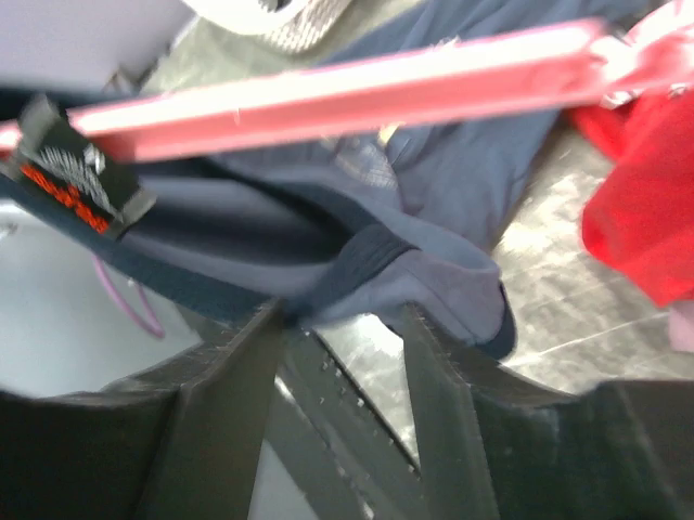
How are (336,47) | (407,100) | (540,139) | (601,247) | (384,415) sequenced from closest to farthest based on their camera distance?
(407,100)
(601,247)
(540,139)
(384,415)
(336,47)

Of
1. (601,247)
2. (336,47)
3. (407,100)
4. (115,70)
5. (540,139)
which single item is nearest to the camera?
(407,100)

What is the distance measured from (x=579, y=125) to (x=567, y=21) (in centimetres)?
9.1

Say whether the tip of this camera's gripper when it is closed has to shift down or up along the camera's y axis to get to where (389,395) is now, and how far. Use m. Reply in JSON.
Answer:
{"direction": "down", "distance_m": 0.124}

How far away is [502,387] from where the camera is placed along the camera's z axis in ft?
0.24

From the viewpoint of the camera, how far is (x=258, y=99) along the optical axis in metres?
0.12

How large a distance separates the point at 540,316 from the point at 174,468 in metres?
0.39

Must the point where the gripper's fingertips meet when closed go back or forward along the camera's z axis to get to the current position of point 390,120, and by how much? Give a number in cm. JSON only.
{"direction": "back", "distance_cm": 2.2}

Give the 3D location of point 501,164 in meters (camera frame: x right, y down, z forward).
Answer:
(0.136, -0.088, 0.396)

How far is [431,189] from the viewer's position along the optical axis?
1.351ft

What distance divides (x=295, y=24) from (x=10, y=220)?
0.55 meters

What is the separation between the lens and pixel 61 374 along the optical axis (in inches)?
22.78

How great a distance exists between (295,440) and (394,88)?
1.412 ft

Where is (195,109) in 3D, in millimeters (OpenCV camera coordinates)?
(-48, -44, 127)

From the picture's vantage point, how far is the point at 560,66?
0.11 metres

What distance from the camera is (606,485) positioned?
0.03 metres

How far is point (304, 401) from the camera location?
1.525ft

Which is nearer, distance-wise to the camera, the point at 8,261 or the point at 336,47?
the point at 336,47

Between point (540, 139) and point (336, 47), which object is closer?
point (540, 139)

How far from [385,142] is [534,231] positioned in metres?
0.17

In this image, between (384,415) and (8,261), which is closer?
(384,415)

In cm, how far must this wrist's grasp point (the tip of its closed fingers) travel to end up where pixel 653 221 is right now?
21.8

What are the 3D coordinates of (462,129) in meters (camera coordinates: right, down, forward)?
(0.101, -0.122, 0.402)

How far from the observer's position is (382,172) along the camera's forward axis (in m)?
0.41

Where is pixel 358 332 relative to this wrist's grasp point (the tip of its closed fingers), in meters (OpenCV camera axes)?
(0.008, 0.062, 0.310)

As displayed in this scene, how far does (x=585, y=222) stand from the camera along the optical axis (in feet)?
1.12

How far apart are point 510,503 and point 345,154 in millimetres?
383
